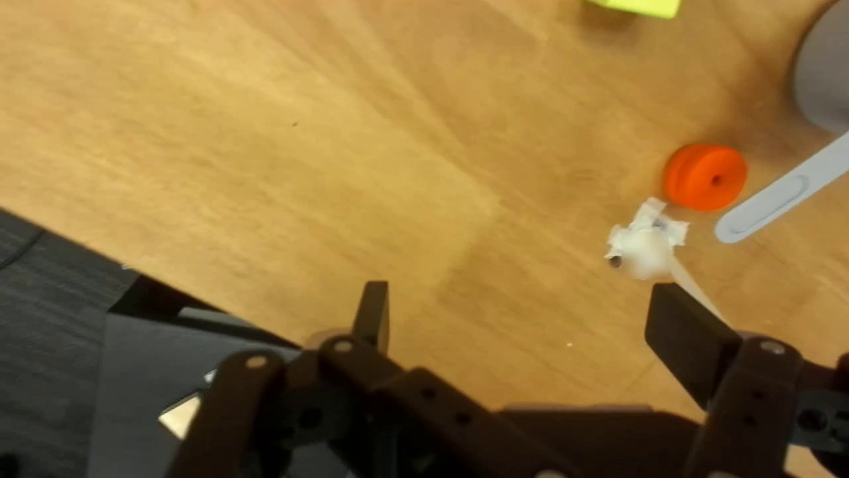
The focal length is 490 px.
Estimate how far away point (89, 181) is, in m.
0.237
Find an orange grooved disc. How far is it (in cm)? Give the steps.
Pixel: (706, 178)
Opposite edges: (698, 211), (709, 144)
Span in pixels = √((709 - 698)² + (211 - 144)²) = 68 px
True span ≈ 3.7 cm
Distance = focal length × true span / span in pixels = 490 × 3.7 / 68 = 26.7 cm
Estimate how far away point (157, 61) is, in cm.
22.1
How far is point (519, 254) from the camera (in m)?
0.290
